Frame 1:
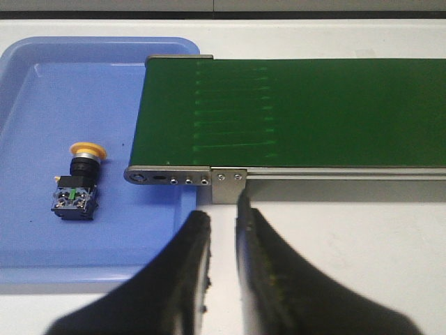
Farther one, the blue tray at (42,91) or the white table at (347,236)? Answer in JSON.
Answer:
{"answer": "blue tray"}
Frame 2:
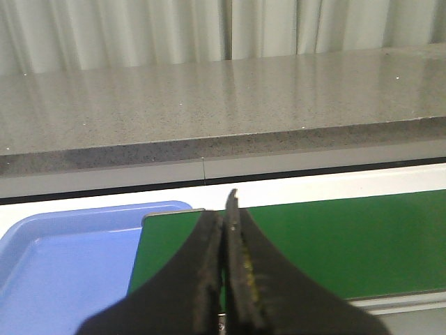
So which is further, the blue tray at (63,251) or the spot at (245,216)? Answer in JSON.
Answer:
{"answer": "blue tray at (63,251)"}
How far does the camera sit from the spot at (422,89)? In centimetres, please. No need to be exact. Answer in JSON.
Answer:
{"answer_cm": 73}
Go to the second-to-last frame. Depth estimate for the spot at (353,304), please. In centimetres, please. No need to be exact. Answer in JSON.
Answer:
{"answer_cm": 6}
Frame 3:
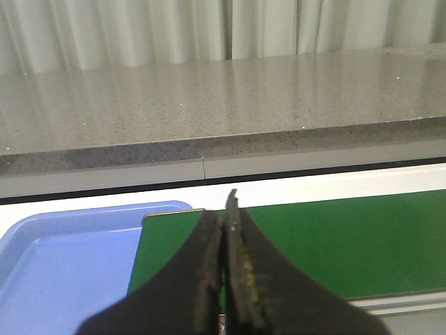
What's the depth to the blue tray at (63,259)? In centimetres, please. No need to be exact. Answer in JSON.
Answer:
{"answer_cm": 47}
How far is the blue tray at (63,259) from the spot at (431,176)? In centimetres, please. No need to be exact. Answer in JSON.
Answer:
{"answer_cm": 60}
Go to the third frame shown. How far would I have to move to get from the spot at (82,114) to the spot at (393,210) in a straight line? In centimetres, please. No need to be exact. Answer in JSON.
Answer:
{"answer_cm": 60}
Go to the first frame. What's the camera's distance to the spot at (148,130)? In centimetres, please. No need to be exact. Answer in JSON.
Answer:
{"answer_cm": 34}
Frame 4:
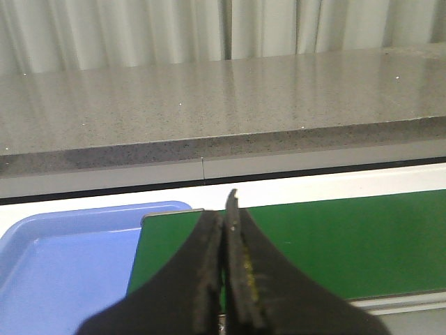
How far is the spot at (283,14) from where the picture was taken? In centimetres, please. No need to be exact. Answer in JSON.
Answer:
{"answer_cm": 107}
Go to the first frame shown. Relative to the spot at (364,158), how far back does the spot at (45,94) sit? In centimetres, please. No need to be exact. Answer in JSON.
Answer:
{"answer_cm": 13}
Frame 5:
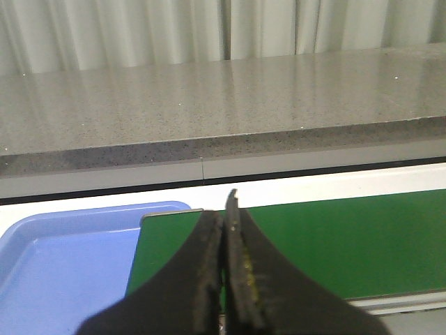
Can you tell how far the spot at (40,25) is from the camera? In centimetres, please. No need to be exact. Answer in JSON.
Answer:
{"answer_cm": 104}
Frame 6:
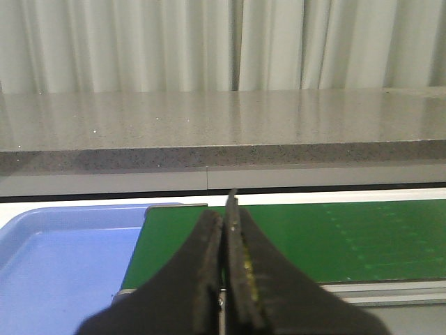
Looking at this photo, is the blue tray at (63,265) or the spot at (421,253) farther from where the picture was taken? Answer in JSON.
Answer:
{"answer": "blue tray at (63,265)"}
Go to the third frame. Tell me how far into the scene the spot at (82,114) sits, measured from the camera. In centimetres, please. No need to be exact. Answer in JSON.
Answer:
{"answer_cm": 72}
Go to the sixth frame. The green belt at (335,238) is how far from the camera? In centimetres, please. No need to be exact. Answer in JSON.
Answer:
{"answer_cm": 37}
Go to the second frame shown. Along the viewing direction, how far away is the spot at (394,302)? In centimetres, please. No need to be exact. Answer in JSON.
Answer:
{"answer_cm": 30}
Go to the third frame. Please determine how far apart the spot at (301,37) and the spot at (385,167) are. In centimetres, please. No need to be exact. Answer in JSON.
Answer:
{"answer_cm": 63}
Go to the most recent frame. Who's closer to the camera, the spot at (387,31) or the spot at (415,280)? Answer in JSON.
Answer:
{"answer": "spot at (415,280)"}
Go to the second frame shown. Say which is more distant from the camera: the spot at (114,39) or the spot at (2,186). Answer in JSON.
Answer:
{"answer": "spot at (114,39)"}
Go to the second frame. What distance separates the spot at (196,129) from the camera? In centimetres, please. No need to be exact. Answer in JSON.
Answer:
{"answer_cm": 61}
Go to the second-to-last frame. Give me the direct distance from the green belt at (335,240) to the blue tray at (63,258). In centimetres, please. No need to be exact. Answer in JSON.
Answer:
{"answer_cm": 36}
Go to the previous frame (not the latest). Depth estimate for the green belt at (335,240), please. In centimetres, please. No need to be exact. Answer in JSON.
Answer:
{"answer_cm": 37}
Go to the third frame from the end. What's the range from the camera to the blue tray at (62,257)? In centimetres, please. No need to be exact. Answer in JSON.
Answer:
{"answer_cm": 47}
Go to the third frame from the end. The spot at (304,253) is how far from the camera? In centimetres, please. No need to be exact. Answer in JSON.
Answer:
{"answer_cm": 36}
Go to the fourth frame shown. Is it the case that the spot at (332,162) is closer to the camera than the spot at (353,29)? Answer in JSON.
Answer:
{"answer": true}
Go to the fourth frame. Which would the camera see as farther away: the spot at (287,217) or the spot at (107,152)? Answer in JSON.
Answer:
{"answer": "spot at (107,152)"}
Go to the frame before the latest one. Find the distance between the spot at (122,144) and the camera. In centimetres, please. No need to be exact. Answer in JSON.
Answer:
{"answer_cm": 57}
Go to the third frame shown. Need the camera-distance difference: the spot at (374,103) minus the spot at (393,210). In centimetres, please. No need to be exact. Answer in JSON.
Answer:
{"answer_cm": 27}
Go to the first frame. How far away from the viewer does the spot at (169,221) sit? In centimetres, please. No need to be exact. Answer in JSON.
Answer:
{"answer_cm": 35}
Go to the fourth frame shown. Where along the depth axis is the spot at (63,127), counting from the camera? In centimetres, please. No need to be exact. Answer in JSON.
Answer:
{"answer_cm": 65}
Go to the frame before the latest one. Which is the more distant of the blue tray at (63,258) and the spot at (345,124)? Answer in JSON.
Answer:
{"answer": "spot at (345,124)"}
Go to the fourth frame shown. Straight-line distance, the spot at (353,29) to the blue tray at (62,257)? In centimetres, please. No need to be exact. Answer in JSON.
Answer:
{"answer_cm": 109}
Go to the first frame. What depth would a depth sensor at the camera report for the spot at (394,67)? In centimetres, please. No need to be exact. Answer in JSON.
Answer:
{"answer_cm": 39}
